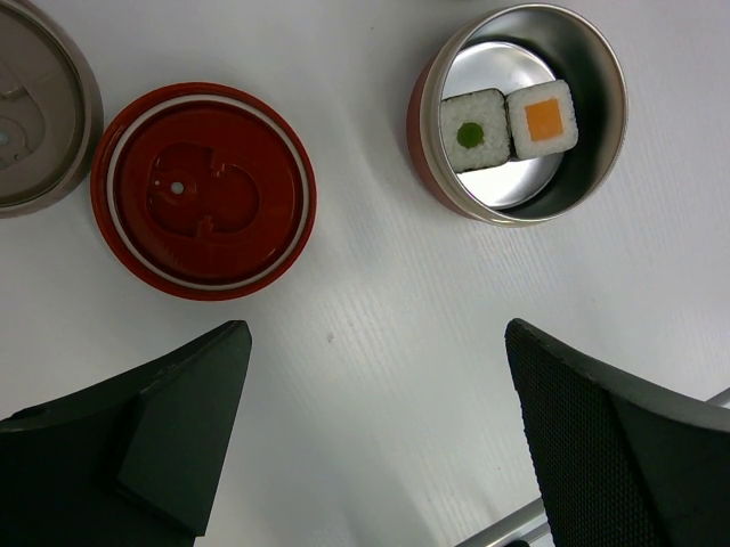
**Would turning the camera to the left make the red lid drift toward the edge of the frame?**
No.

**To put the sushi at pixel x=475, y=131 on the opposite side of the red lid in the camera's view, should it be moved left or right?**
Left.

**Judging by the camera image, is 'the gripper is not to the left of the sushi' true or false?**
False.

